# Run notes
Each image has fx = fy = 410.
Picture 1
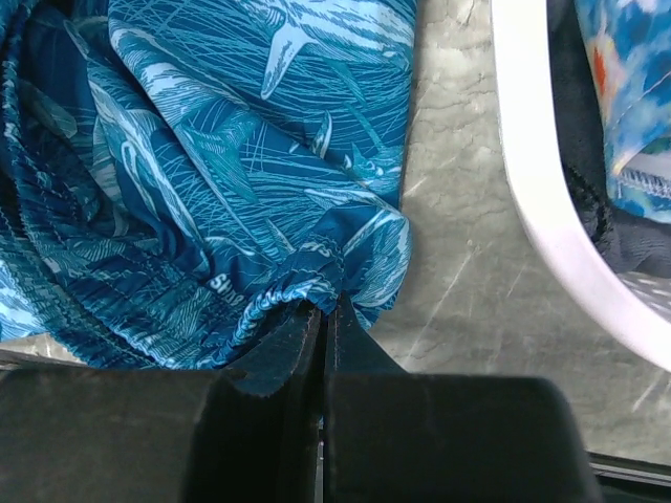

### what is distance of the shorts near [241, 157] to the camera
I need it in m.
about 0.162 m

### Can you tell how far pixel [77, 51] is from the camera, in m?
about 0.167 m

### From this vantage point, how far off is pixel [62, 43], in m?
about 0.166 m

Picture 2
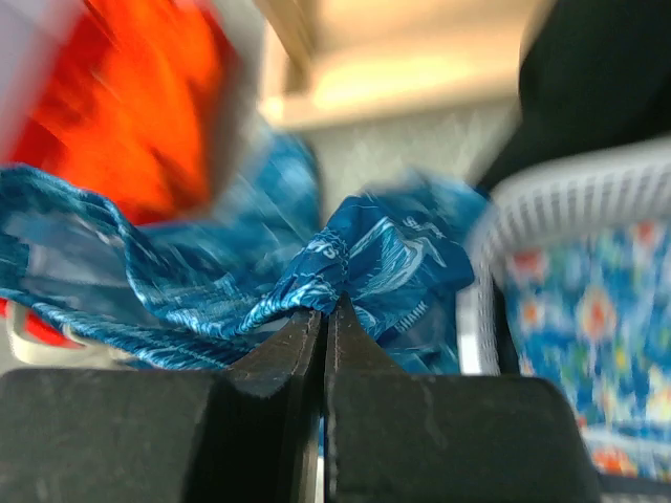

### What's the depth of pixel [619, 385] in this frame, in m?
about 0.282 m

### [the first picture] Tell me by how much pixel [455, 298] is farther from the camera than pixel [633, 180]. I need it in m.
about 0.057 m

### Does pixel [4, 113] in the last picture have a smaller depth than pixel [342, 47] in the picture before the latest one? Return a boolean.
false

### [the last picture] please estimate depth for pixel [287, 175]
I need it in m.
about 0.465 m

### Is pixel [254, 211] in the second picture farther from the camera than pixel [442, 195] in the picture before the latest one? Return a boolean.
true

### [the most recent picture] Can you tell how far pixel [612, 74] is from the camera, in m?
about 0.183 m

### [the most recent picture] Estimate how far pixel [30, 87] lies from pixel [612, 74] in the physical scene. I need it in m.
about 0.733 m

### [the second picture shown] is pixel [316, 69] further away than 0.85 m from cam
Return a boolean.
false

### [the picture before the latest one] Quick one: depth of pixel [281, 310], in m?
about 0.130 m

